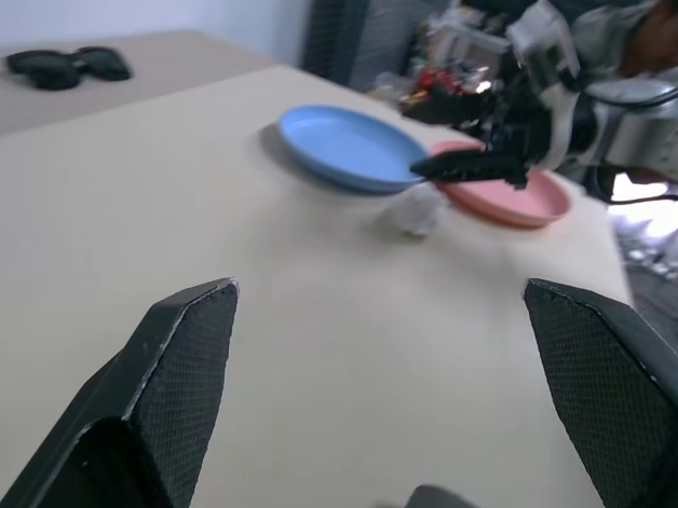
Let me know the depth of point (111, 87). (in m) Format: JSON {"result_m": 0.519}
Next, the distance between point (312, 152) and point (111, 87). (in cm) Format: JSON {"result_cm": 26.7}
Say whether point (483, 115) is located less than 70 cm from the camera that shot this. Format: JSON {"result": true}
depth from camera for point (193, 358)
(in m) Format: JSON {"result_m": 0.075}
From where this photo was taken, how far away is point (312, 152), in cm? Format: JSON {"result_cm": 48.5}
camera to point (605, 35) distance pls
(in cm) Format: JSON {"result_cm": 99.2}
